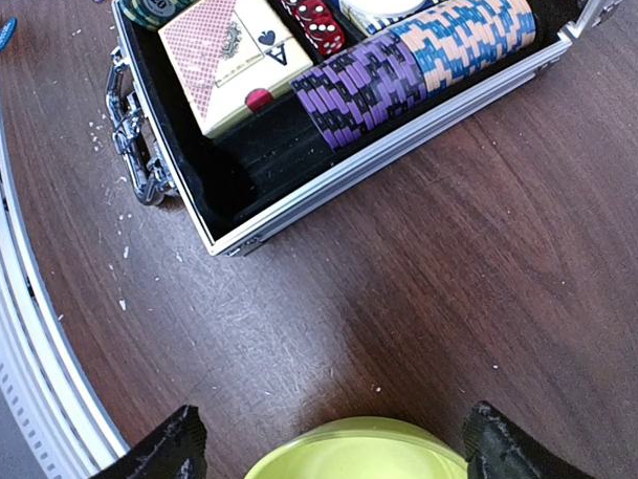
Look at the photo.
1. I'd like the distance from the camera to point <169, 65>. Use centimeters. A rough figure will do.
approximately 18 cm
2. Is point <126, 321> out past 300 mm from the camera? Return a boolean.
false
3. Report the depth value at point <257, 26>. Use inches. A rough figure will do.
approximately 6 in
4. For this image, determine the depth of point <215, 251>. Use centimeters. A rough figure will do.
approximately 15 cm
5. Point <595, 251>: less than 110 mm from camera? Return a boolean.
false
